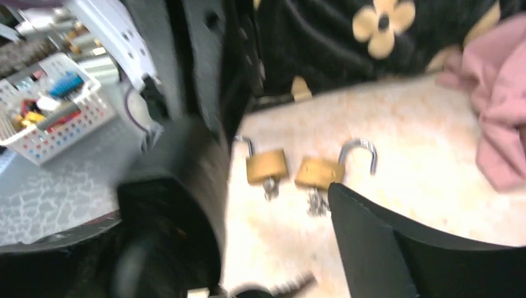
How far are you from the rectangular brass padlock @ (320, 172)? Measure from the fingertips. (Unit: meters) Tell me briefly.

The rectangular brass padlock @ (320, 172) is 0.273 m away.

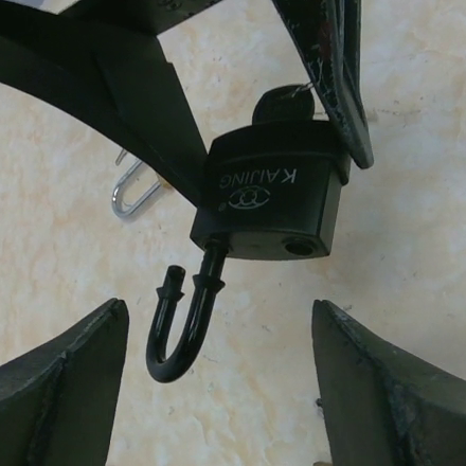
How far are you from the black padlock @ (275, 177)? Measure from the fingertips. (Unit: meters) Tell me briefly.

The black padlock @ (275, 177) is 0.053 m away.

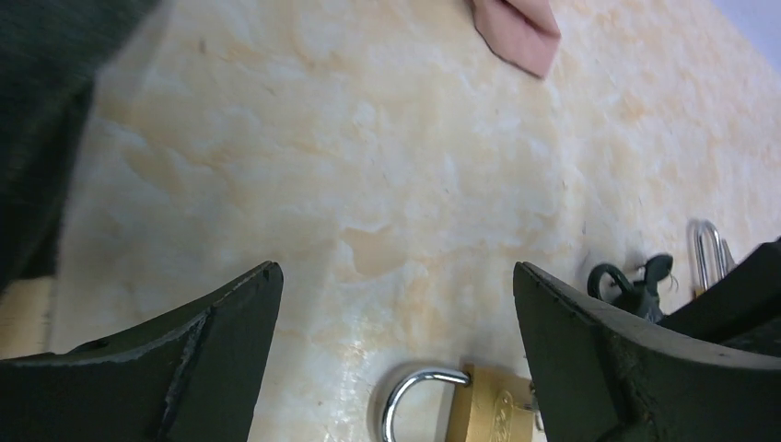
How far are you from the padlock @ (495, 404)? Measure from the fingertips. (Unit: meters) Tell me briefly.

The padlock @ (495, 404) is 0.127 m away.

